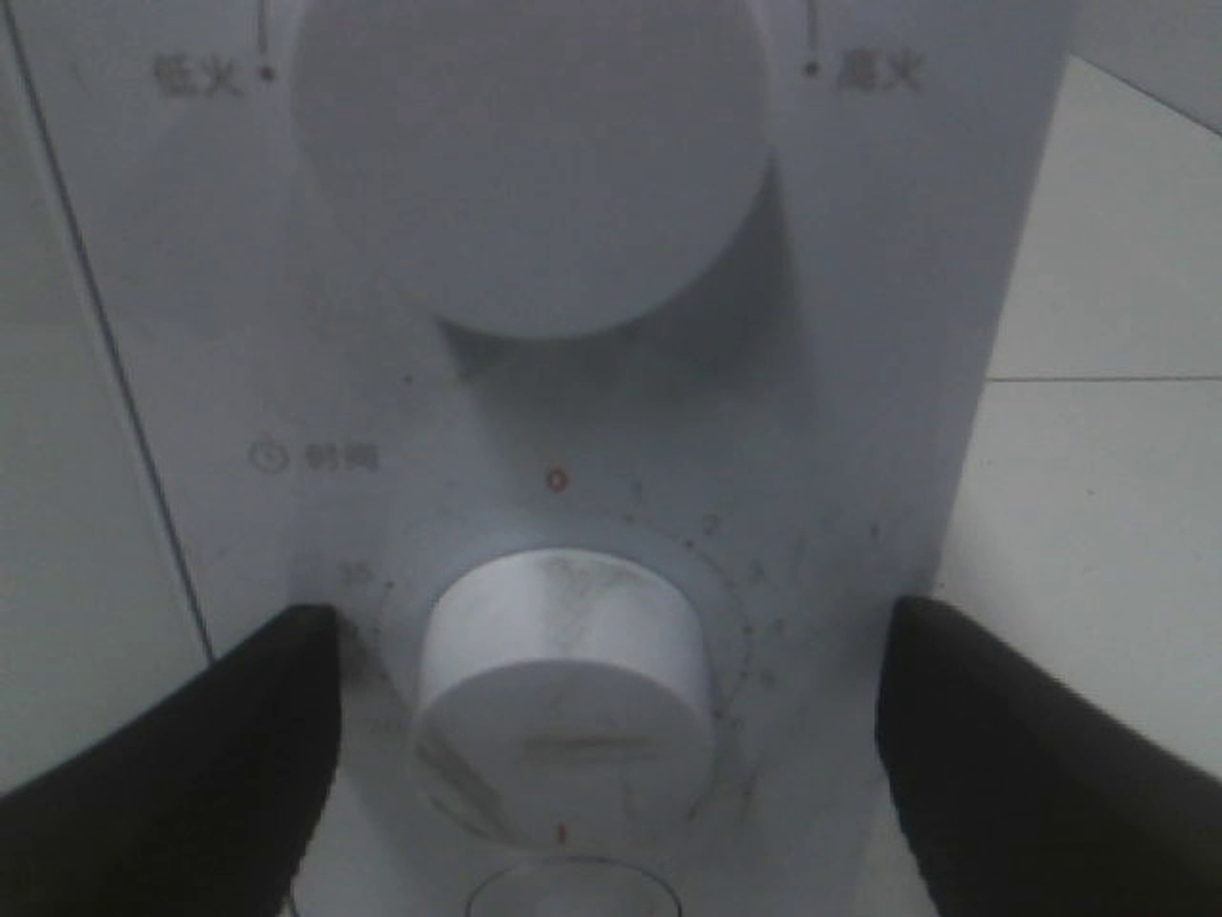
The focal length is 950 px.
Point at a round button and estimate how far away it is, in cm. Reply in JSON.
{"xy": [564, 889], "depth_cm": 15.3}
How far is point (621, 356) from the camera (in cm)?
10.1
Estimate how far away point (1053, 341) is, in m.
0.425
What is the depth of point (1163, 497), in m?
0.334
